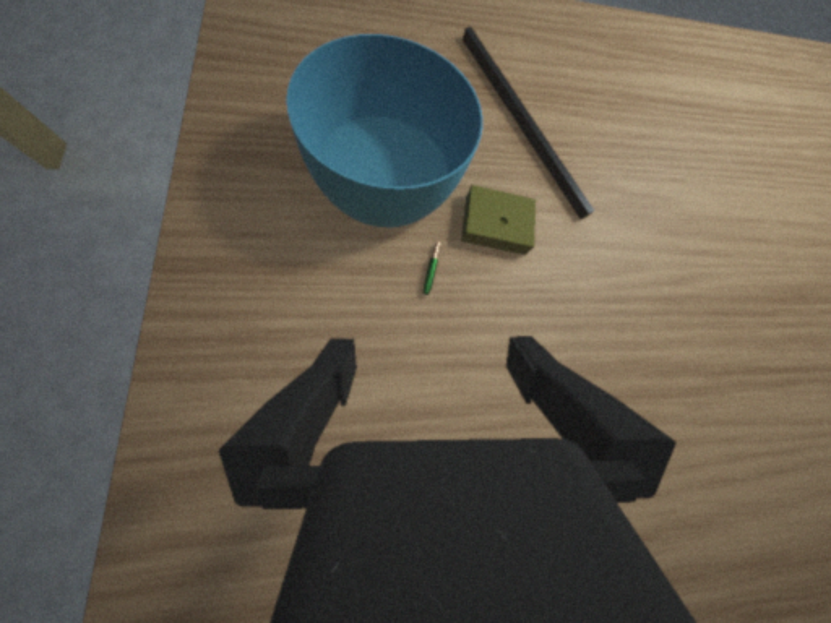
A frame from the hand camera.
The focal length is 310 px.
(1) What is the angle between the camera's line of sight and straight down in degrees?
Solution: 18
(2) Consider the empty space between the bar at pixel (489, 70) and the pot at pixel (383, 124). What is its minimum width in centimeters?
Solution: 9.9
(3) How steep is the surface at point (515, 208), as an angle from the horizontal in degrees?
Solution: 0
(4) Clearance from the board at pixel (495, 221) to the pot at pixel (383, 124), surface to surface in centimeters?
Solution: 1.6
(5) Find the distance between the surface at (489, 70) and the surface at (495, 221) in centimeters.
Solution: 20.2
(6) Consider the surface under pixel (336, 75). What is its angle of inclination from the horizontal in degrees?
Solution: 85
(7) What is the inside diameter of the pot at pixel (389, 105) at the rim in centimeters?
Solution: 14.3
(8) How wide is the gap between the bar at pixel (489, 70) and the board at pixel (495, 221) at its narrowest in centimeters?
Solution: 4.9
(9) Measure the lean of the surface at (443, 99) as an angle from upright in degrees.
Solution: 6
